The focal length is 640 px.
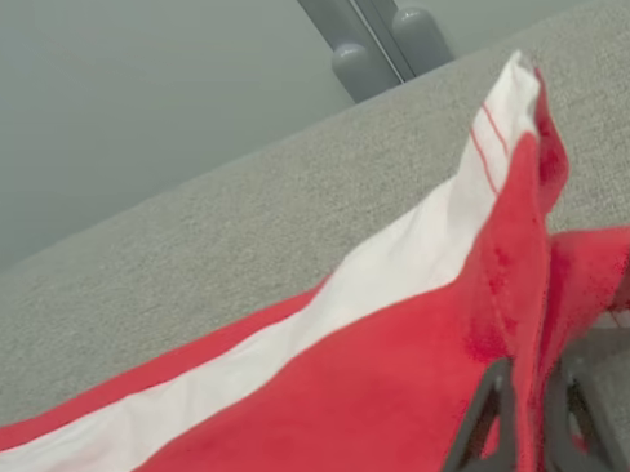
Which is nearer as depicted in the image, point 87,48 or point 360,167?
point 360,167

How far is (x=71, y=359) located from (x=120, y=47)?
0.377 metres

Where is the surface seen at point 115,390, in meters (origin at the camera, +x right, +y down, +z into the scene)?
(-0.069, 0.056, 0.251)

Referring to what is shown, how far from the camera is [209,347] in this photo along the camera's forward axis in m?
0.236

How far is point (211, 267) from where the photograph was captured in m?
0.272

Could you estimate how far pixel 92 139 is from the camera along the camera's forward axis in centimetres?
66.3

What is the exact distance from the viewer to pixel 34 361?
11.77 inches

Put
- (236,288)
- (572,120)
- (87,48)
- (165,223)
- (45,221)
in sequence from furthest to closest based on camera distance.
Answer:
(45,221)
(87,48)
(165,223)
(236,288)
(572,120)

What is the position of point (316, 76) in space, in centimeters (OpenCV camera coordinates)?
(0.5, -13.8, 60.1)

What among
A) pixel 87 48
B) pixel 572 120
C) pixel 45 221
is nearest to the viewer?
pixel 572 120

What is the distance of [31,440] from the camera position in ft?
0.837

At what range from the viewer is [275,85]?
61.1 cm

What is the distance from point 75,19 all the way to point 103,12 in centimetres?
2.3

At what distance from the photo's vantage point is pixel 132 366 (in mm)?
256

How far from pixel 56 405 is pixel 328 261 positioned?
11.9cm

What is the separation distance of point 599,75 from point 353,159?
10.5 centimetres

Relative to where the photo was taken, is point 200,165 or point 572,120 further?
point 200,165

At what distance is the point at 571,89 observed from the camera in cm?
22.2

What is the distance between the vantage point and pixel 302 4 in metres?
0.556

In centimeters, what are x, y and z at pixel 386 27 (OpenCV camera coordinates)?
(6.2, -17.3, 56.3)

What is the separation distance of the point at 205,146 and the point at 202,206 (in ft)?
1.150

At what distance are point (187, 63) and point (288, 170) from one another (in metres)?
0.337
